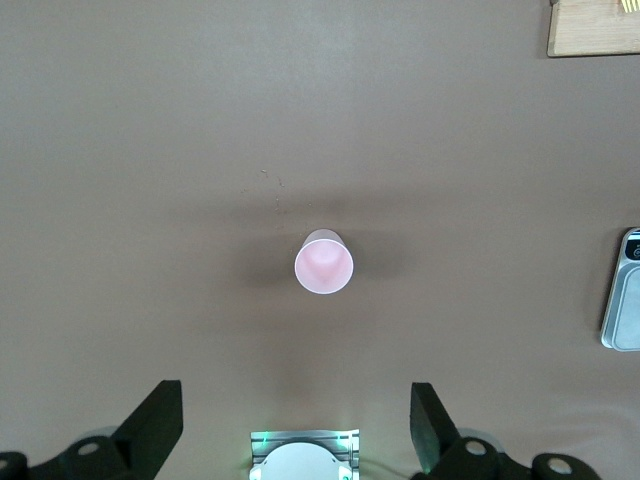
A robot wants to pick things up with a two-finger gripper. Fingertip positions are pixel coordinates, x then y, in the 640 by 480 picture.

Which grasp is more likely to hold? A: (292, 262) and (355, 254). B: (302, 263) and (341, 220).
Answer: A

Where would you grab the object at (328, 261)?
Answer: [[291, 258], [355, 255]]

